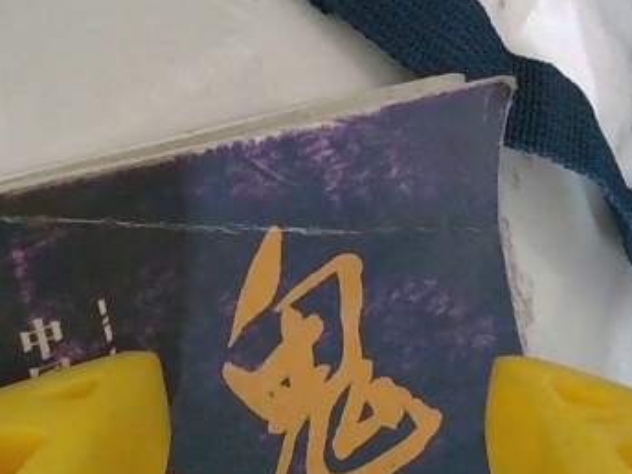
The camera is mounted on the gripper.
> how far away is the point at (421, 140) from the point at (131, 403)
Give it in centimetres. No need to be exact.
approx. 6 centimetres
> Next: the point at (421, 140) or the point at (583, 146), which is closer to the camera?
the point at (421, 140)
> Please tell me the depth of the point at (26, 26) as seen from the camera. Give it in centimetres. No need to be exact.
approx. 10 centimetres
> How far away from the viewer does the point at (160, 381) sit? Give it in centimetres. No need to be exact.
approx. 9 centimetres
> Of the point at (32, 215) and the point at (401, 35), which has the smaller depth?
the point at (32, 215)
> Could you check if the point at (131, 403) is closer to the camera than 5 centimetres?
no
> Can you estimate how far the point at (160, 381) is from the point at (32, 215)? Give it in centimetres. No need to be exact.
approx. 3 centimetres
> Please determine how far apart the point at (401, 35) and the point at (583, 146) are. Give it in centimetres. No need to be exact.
approx. 5 centimetres
